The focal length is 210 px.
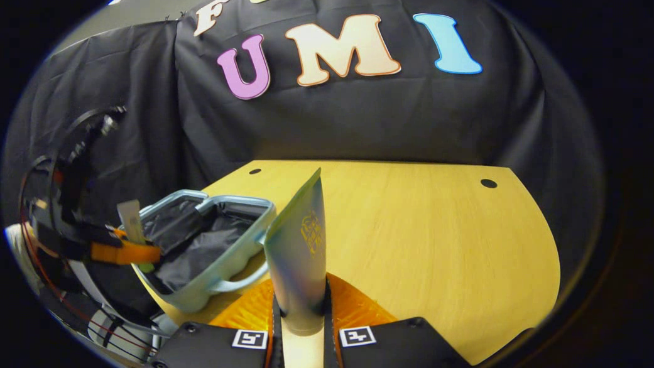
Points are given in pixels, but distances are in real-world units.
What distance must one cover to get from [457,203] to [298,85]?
2.267 feet

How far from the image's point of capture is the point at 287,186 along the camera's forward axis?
651 millimetres

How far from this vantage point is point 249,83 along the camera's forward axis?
2.332ft

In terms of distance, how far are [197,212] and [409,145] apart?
73.4cm

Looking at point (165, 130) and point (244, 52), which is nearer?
point (244, 52)

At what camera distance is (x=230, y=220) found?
1.597 feet

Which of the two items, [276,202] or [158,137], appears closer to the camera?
[276,202]

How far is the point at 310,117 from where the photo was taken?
73.3 centimetres

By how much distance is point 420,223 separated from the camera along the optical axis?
1.339 feet

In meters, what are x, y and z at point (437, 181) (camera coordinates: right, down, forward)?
(0.345, -0.012, 0.559)

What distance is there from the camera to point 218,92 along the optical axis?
0.775 m

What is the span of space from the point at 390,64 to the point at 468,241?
2.082ft

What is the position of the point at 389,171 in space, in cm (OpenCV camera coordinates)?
(21.3, -4.7, 65.5)

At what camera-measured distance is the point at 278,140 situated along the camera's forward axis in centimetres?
83.1

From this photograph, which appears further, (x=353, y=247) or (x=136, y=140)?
(x=136, y=140)

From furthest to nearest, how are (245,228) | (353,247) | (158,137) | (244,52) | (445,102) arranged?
(158,137) → (244,52) → (445,102) → (245,228) → (353,247)

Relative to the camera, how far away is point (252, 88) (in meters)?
0.721

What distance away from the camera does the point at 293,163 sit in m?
0.842

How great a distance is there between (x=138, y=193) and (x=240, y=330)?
1.156 meters

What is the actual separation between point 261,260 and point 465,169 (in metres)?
0.706

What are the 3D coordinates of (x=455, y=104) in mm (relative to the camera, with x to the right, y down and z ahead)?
(454, -308, 543)

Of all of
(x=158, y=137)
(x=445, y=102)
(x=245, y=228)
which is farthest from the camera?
(x=158, y=137)

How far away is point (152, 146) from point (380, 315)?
118.8 centimetres
